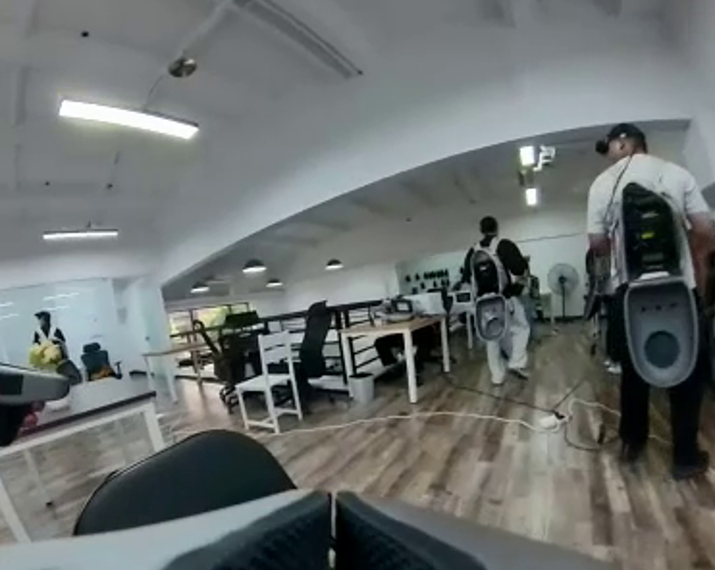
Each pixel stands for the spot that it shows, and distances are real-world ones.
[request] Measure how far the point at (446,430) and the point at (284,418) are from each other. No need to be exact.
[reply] 5 feet
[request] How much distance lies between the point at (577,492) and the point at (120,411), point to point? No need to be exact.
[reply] 7 feet
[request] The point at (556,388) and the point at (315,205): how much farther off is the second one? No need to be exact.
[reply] 3 feet
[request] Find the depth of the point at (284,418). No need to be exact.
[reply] 8 feet
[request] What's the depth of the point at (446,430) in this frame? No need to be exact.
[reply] 6 feet
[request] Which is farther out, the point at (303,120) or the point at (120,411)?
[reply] The point at (303,120)
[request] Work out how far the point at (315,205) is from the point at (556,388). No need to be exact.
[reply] 10 feet
